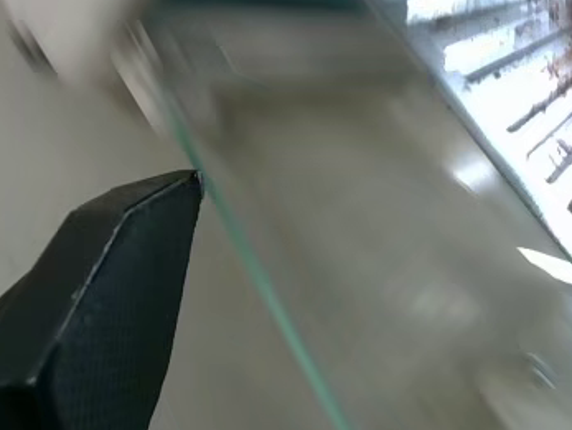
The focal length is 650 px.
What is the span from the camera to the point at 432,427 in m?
0.200

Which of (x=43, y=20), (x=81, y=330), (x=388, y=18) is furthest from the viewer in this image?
(x=43, y=20)

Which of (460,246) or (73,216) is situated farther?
(460,246)

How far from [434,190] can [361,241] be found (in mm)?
54

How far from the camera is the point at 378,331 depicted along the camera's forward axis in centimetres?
21.1

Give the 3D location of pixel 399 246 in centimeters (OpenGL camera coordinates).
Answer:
(4.2, -1.2, -23.9)

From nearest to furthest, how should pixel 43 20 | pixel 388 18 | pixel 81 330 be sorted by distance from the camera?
pixel 81 330, pixel 388 18, pixel 43 20

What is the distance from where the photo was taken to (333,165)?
246 mm

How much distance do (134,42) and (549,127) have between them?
0.382ft

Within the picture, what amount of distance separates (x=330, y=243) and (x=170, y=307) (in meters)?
0.135

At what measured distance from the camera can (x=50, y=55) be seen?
19.8cm

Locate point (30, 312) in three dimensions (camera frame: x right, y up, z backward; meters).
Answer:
(-0.024, -0.009, -0.068)

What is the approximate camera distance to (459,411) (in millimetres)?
209

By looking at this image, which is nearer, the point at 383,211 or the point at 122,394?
the point at 122,394

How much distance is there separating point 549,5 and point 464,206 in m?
0.094

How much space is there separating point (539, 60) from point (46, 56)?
14.8 cm

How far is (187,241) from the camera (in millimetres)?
101

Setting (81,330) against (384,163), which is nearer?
(81,330)

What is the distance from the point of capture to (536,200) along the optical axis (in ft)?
0.443

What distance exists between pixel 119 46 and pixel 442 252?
13.9 cm

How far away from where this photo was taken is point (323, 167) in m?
0.243

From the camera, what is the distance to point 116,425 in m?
0.075

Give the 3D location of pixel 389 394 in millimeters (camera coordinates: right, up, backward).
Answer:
(32, -54, -199)
